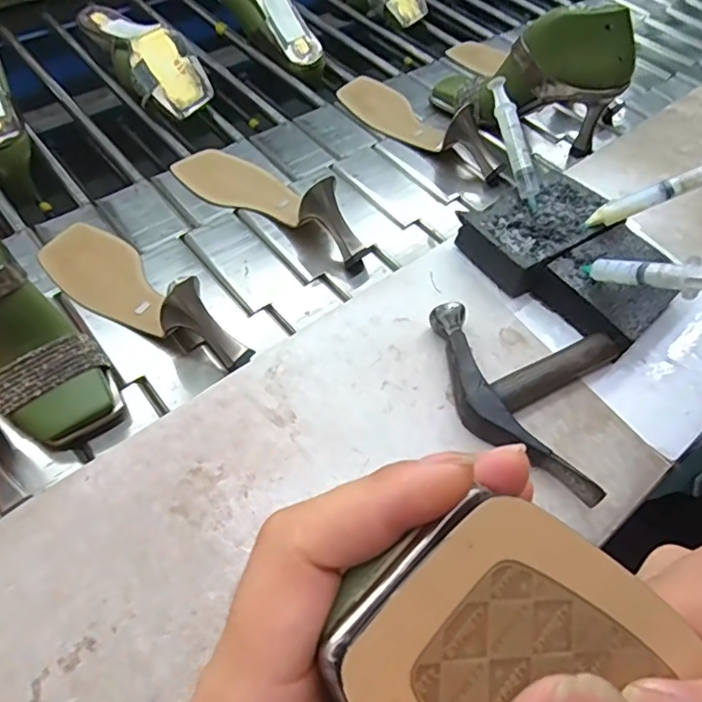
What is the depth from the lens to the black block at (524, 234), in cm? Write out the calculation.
Edges: (478, 268), (580, 183)
Actual size parallel to the image plane ~ 11.6 cm
Size in pixels = sqrt((580 - 478)**2 + (268 - 183)**2) = 133 px
Focal length ~ 570 px
Distance from the camera = focal length * actual size / size in pixels = 570 * 11.6 / 133 = 49.7 cm
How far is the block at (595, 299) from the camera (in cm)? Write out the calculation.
Edges: (562, 254), (651, 324)
Actual size parallel to the image plane ~ 9.2 cm
Size in pixels = sqrt((651 - 562)**2 + (324 - 254)**2) = 113 px
Distance from the camera = focal length * actual size / size in pixels = 570 * 9.2 / 113 = 46.4 cm
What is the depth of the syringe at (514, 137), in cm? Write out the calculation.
Edges: (494, 77), (535, 210)
Actual size parallel to the image plane ~ 12.2 cm
Size in pixels = sqrt((535 - 494)**2 + (210 - 77)**2) = 139 px
Distance from the camera = focal length * actual size / size in pixels = 570 * 12.2 / 139 = 50.0 cm
